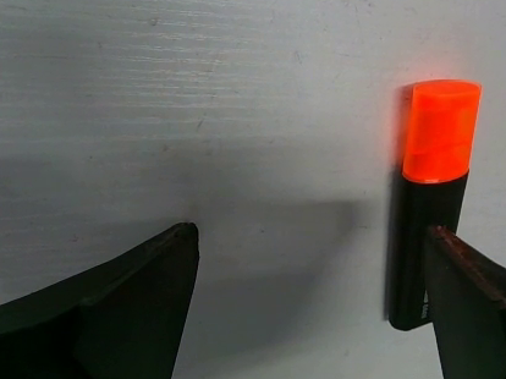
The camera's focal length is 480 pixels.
Prompt: How far does the arm still need to advance before the fingertips are even with the orange-capped highlighter near [441, 110]?
Response: Roughly 0.037 m ahead of the tips.

Prompt: The orange-capped highlighter near [441, 110] on the left side of the tool?
Response: no

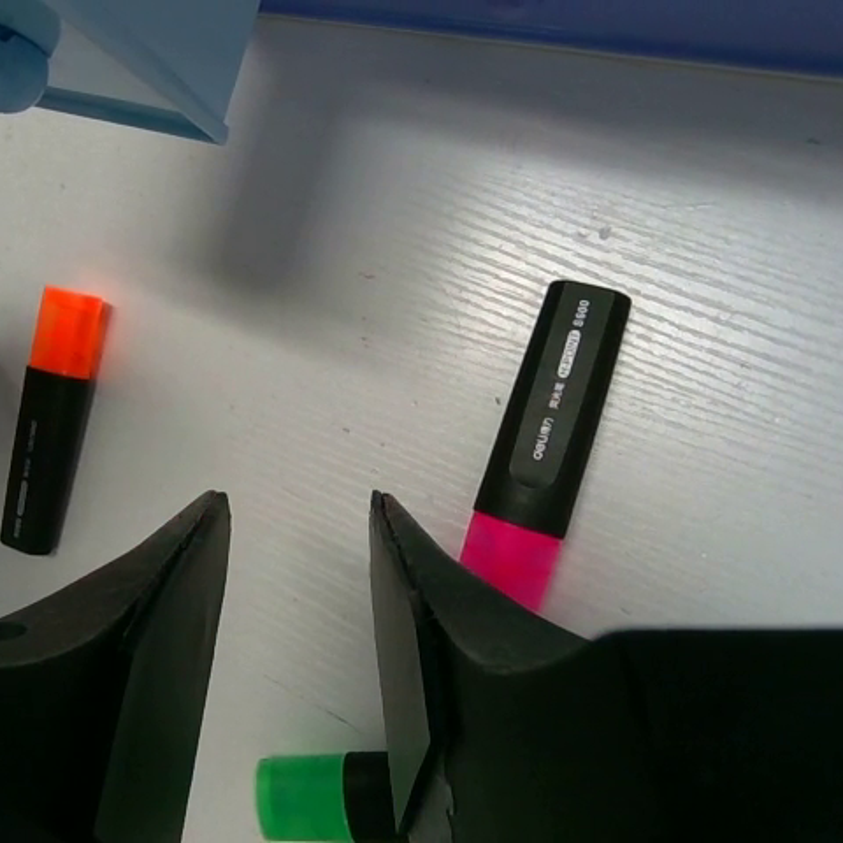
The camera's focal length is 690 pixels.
Prompt: How far does the arm still need to advance before the fingertips are even with the pink-capped highlighter near [540, 457]?
Response: Roughly 0.038 m ahead of the tips.

Prompt: The pink-capped highlighter near [540, 457] on the left side of the tool?
Response: no

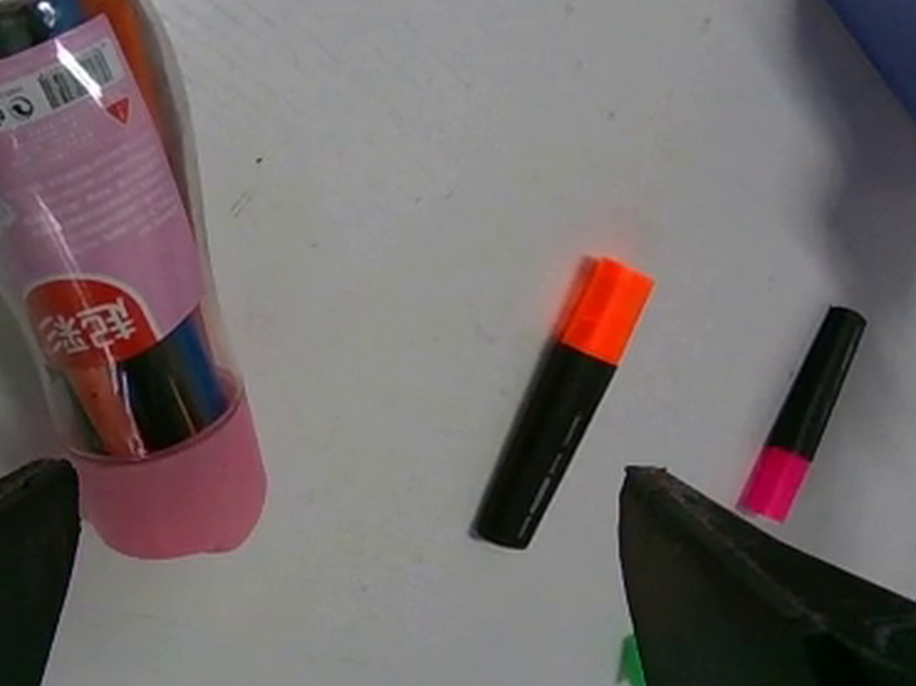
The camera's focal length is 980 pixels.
Prompt: How far does the arm still need to advance before the fingertips are even with the orange-capped highlighter near [575, 372]?
Response: Roughly 0.126 m ahead of the tips.

Prompt: The orange-capped highlighter near [575, 372] on the left side of the tool?
Response: no

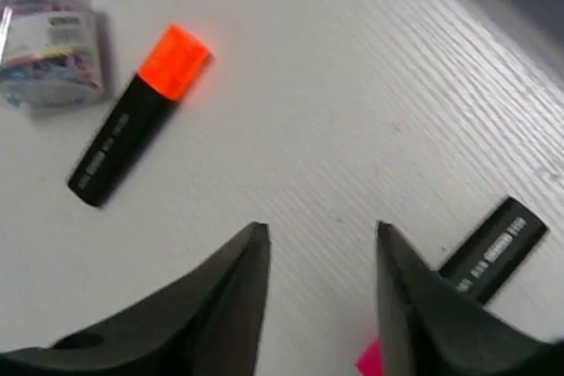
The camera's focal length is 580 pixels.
Prompt: How far does the arm still need to advance before the fingertips are even with the orange-capped highlighter near [166, 74]?
Response: Roughly 0.144 m ahead of the tips.

Prompt: The pink highlighter near [483, 264] on the left side of the tool?
Response: no

